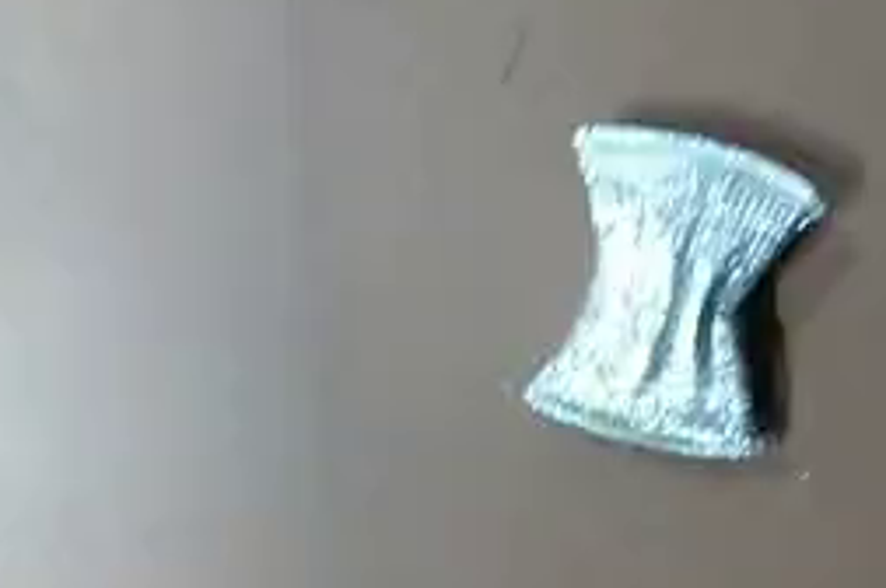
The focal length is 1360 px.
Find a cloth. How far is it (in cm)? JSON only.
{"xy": [677, 292], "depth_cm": 51.1}
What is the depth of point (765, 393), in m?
0.546
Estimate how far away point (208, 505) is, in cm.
56.5
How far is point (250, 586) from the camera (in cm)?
57.4
